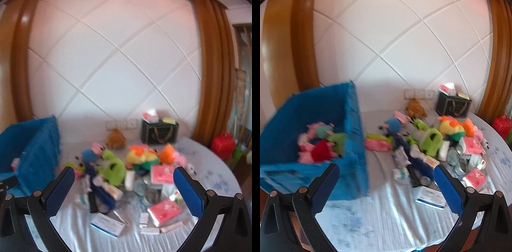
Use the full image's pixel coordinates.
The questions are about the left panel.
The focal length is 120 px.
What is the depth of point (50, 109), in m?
0.812
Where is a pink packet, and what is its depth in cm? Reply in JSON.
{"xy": [163, 212], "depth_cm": 37.5}
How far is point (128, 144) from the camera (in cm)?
94.9
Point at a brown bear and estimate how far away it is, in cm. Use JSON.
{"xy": [116, 138], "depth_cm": 85.3}
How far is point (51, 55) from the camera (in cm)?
63.5
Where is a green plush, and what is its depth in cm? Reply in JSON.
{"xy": [115, 170], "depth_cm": 52.0}
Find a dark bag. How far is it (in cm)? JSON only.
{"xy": [159, 132], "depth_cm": 86.4}
